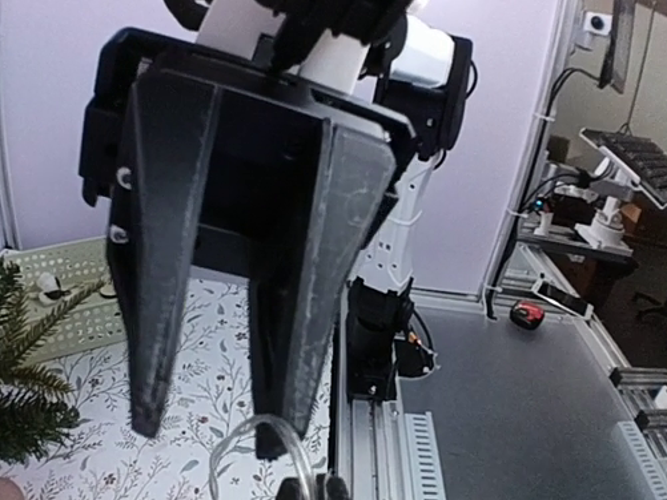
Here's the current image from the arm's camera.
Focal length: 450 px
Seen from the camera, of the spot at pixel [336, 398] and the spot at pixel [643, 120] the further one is the spot at pixel [643, 120].
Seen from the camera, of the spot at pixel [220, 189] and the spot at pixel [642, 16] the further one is the spot at pixel [642, 16].
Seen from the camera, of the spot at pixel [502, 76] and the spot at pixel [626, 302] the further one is the spot at pixel [626, 302].
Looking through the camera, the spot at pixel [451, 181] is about seventy-eight centimetres away.
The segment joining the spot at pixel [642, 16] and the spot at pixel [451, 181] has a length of three hundred eighty-two centimetres.
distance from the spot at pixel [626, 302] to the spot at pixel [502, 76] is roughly two hundred seventy-nine centimetres
